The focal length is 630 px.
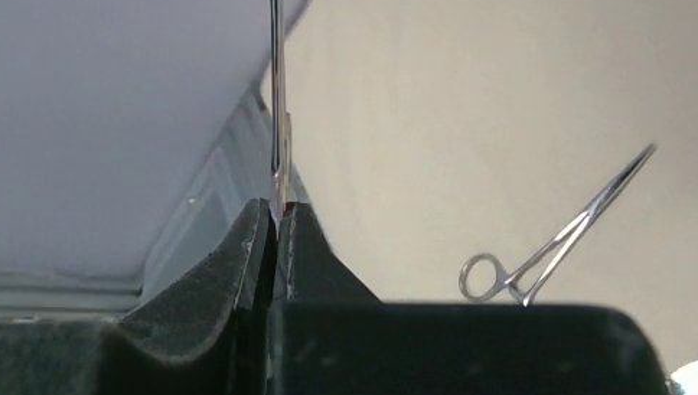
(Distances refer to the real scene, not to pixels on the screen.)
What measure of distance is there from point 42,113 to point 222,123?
0.162 m

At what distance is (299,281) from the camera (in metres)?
0.092

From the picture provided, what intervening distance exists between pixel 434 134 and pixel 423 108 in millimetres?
21

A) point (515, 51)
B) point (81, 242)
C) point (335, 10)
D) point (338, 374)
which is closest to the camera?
point (338, 374)

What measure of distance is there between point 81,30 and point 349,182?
24.0 cm

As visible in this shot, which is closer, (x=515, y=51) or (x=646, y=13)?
(x=646, y=13)

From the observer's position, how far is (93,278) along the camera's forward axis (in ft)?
2.269

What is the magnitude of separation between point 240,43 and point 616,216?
34.9cm

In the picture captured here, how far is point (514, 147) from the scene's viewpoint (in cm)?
35.0

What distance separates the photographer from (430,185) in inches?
15.52

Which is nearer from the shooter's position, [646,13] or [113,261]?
[646,13]

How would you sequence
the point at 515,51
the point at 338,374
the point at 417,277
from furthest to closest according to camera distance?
the point at 417,277, the point at 515,51, the point at 338,374

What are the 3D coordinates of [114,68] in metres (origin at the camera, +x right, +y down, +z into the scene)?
(-0.196, -0.107, 0.502)

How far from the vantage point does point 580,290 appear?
12.32 inches

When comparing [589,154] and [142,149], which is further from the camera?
[142,149]

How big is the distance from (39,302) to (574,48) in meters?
0.576

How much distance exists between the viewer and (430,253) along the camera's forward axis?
1.274ft

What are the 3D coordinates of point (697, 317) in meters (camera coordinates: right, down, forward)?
(0.143, 0.049, 0.273)

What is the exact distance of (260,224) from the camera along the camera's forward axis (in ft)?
0.405

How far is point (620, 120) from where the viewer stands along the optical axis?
305mm

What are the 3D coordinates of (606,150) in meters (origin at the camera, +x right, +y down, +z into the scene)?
(0.124, -0.023, 0.310)

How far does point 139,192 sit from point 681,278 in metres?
0.495

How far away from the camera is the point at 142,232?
0.669m
